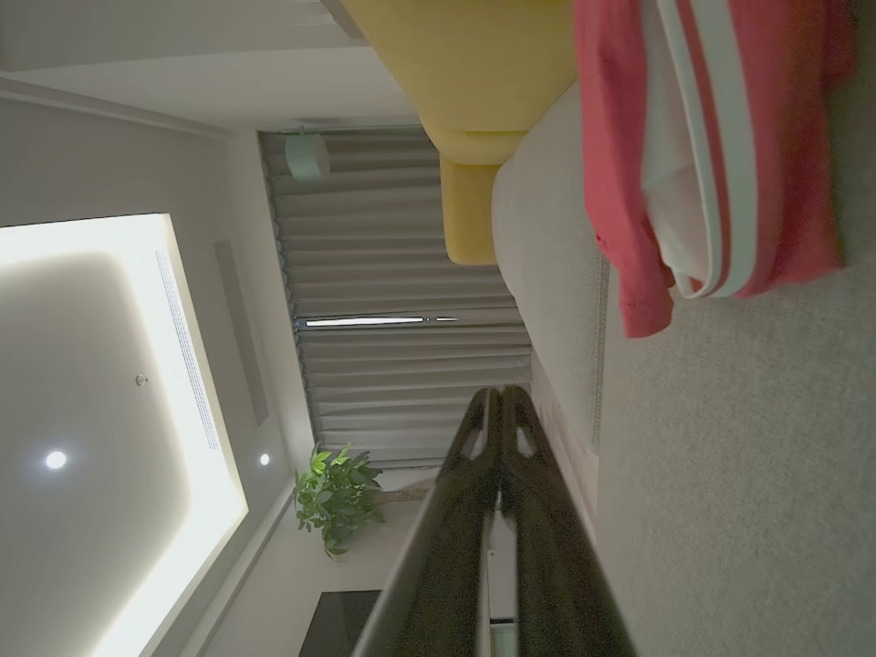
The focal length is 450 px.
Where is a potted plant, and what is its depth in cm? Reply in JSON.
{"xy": [337, 496], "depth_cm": 335.3}
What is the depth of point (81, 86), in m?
1.748
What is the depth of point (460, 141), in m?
1.648
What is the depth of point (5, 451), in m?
1.816
